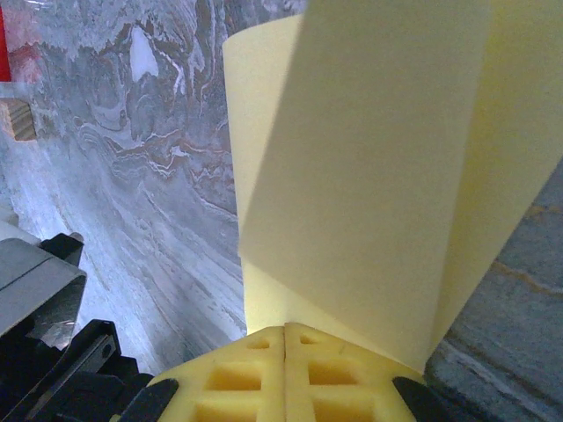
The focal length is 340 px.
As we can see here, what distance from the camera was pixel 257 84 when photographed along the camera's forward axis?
0.078 m

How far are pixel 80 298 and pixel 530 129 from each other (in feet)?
0.418

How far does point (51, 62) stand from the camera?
20.1 centimetres

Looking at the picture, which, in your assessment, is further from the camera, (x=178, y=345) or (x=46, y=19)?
(x=46, y=19)

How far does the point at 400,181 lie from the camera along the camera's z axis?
0.197 feet

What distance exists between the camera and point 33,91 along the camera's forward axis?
0.249 m

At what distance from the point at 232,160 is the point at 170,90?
3.7 centimetres

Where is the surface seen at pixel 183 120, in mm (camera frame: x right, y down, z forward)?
(-32, -29, 109)

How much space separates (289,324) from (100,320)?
11.2 cm

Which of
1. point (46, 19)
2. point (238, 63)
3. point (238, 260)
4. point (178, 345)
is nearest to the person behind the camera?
point (238, 63)

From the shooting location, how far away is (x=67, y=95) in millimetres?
193

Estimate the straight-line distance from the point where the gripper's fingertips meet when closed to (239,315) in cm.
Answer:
2.5

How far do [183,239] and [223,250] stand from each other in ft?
0.088

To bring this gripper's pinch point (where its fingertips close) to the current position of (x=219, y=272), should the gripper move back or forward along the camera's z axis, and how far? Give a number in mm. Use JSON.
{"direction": "forward", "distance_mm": 22}

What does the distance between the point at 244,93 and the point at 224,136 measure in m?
0.017

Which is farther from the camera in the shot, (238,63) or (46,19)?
(46,19)

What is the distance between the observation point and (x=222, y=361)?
7.1cm

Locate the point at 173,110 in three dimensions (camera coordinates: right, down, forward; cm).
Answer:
(-3.6, -3.3, 11.3)

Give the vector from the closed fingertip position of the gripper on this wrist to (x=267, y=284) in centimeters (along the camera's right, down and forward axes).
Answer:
(-0.5, -1.6, 0.0)

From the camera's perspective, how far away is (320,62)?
6.6 cm

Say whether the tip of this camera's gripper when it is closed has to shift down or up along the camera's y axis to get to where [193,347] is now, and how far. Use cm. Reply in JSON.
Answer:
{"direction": "down", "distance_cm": 2.3}

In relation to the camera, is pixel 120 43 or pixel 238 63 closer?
pixel 238 63

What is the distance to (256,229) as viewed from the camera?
9.2 centimetres

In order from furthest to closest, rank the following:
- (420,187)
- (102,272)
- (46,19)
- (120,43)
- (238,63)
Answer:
(102,272), (46,19), (120,43), (238,63), (420,187)

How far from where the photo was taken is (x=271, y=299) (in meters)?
0.094

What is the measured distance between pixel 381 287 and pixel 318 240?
0.054ft

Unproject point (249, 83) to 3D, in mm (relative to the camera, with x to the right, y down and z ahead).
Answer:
(-8, -30, 80)
